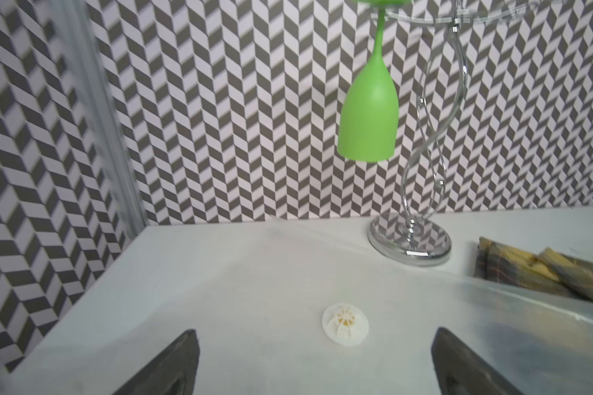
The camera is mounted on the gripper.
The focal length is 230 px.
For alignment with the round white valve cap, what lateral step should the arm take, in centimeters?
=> 5.9 cm right
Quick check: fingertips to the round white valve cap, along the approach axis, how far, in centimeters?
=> about 12.3 cm
